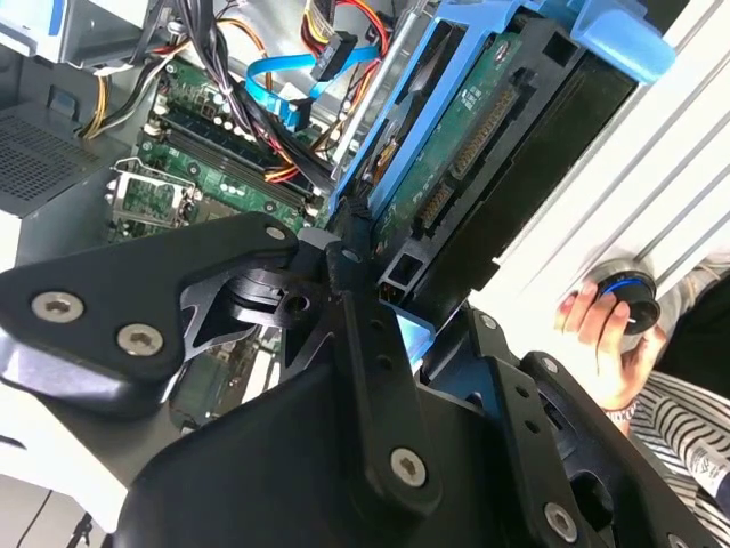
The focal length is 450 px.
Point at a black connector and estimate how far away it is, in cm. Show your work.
Pixel: (340, 45)
Edge pixels: (318, 81), (348, 33)
Size in pixels = sqrt((348 - 318)**2 + (81 - 33)**2) = 57 px
Actual size ~ 2.6 cm
Depth = focal length * actual size / size in pixels = 450 * 2.6 / 57 = 20.5 cm
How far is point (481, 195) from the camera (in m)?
0.106
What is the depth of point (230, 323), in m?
0.105
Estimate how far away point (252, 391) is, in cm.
48.6
